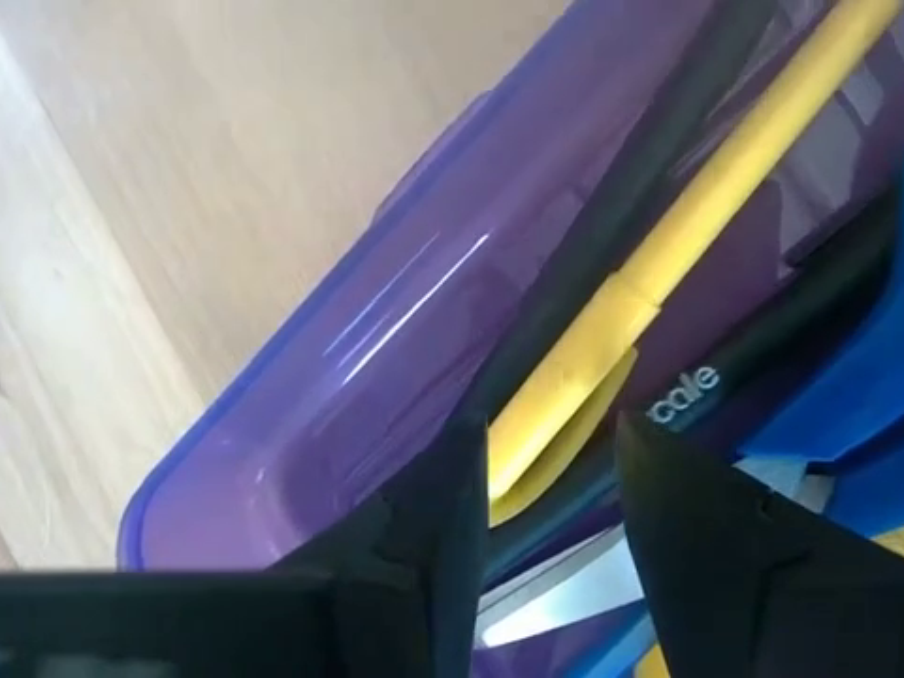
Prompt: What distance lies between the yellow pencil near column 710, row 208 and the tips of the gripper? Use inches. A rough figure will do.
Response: 2 in.

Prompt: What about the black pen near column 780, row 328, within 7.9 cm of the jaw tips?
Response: Yes.

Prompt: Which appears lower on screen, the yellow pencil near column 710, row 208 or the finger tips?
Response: The finger tips.

